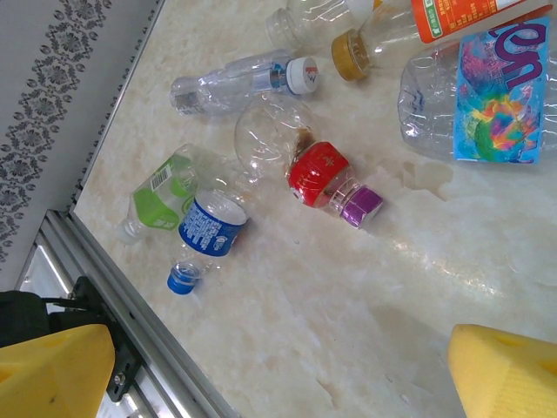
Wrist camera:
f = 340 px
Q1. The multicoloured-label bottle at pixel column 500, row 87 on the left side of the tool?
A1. Nope

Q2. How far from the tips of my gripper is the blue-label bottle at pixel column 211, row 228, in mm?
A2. ~240 mm

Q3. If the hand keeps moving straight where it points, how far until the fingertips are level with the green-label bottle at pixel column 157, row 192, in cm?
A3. ~27.7 cm

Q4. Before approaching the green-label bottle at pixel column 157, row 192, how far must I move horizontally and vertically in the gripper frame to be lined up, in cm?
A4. Left: 13.2 cm, down: 6.9 cm

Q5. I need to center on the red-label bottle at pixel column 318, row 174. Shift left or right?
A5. Right

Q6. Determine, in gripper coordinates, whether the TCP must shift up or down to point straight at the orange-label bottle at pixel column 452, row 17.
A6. Up

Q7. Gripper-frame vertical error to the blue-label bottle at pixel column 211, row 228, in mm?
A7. Down: 82 mm

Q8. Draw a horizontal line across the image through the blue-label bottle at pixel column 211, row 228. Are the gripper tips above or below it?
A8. Below

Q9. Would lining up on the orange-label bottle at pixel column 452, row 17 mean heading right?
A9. Yep

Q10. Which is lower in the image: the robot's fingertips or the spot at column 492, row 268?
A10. The robot's fingertips

